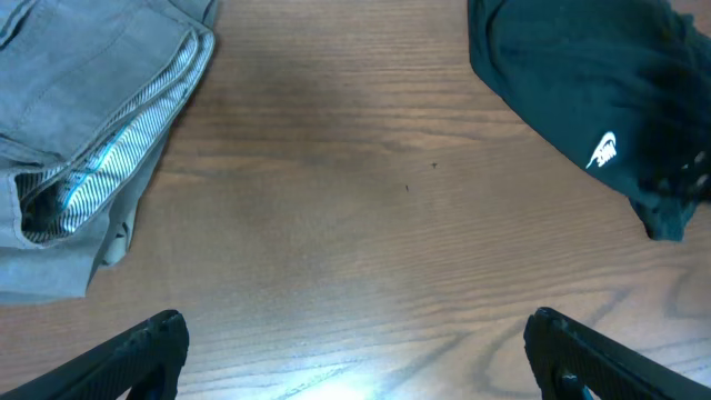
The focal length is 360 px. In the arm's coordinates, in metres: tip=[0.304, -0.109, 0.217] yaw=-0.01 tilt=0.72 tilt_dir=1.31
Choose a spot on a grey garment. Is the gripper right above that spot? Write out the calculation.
Grey garment: pixel (58, 111)
Going straight down, the gripper lands at: (299, 299)
Offset right in the picture ≈ -0.158 m
Offset up in the picture ≈ 0.112 m
Picture right, in the arm's axes = (cos(yaw), sin(yaw)) = (cos(-0.01), sin(-0.01)) = (1.000, -0.010)
Picture up, in the arm's axes = (-sin(yaw), cos(yaw)) = (0.010, 1.000)
Move = offset right * picture right + offset up * picture up = -0.158 * (1.000, -0.010) + 0.112 * (0.010, 1.000) = (-0.157, 0.114) m
Target = tip + move = (0.304, -0.109) + (-0.157, 0.114) = (0.147, 0.005) m
Distance to move = sqrt((-0.157)^2 + 0.114^2) = 0.194 m
Lined up (within 0.02 m)? 0.194 >= 0.02, so no
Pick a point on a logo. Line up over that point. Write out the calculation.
Logo: pixel (606, 151)
Going straight down, the gripper lands at: (299, 299)
Offset right in the picture ≈ 0.330 m
Offset up in the picture ≈ 0.160 m
Picture right, in the arm's axes = (cos(yaw), sin(yaw)) = (cos(-0.01), sin(-0.01)) = (1.000, -0.010)
Picture up, in the arm's axes = (-sin(yaw), cos(yaw)) = (0.010, 1.000)
Move = offset right * picture right + offset up * picture up = 0.330 * (1.000, -0.010) + 0.160 * (0.010, 1.000) = (0.332, 0.157) m
Target = tip + move = (0.304, -0.109) + (0.332, 0.157) = (0.636, 0.048) m
Distance to move = sqrt(0.332^2 + 0.157^2) = 0.367 m
Lined up before the move (within 0.02 m)? 0.367 >= 0.02, so no
